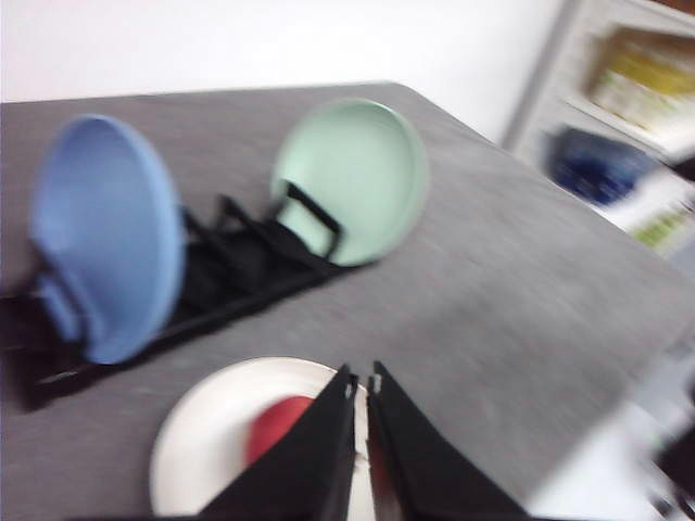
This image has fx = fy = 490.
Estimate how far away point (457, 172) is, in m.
0.917
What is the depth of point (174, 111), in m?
0.801
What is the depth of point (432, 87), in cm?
132.6
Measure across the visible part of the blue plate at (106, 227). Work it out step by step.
Physical span ≈ 19.5 cm
Opposite edges: (108, 117), (108, 363)
Span in the image = 363 - 117 = 246 px
